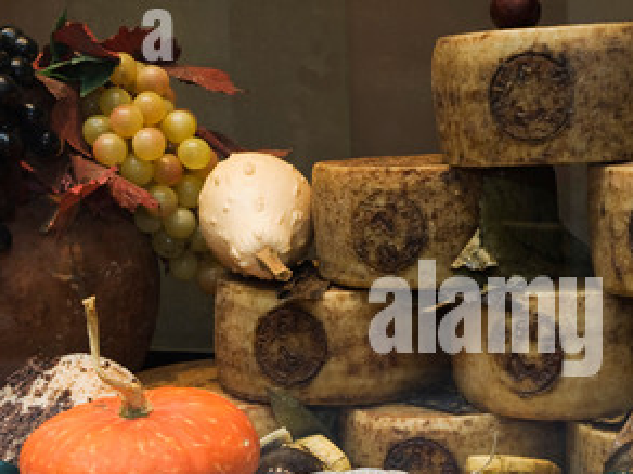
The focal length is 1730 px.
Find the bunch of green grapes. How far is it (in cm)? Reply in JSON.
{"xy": [154, 161], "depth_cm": 133.9}
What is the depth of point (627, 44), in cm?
117.9
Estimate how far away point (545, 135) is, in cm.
120.2
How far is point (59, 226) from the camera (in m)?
1.381
